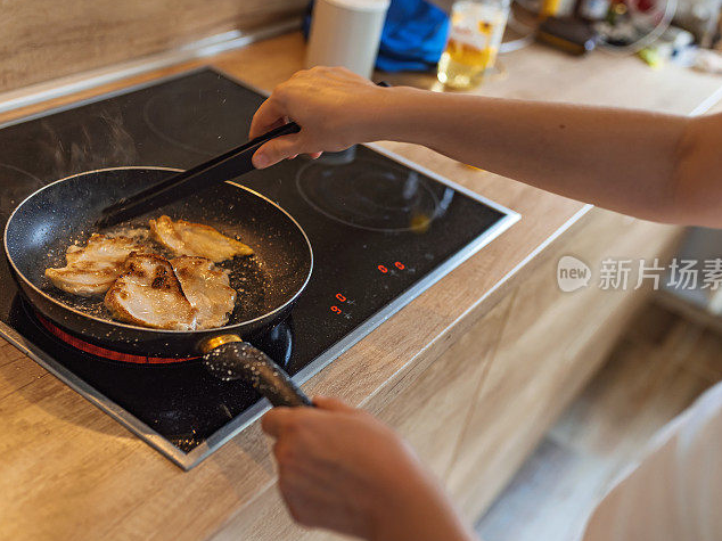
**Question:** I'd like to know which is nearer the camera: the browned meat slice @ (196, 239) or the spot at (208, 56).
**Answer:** browned meat slice @ (196, 239)

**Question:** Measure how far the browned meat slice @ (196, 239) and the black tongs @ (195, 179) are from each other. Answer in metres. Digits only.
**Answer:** 0.074

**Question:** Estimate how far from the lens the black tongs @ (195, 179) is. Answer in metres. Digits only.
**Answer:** 0.999

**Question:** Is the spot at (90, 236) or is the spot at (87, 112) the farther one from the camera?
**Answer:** spot at (87, 112)

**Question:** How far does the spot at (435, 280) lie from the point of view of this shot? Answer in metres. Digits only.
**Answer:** 1.109

